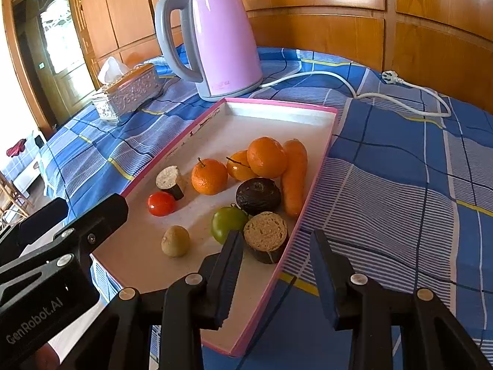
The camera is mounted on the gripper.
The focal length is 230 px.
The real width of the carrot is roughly 0.024 m.
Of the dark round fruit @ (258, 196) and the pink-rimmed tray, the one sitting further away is the dark round fruit.
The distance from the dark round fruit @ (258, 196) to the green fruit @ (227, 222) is 0.039 m.
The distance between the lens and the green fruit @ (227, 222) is 0.179 m.
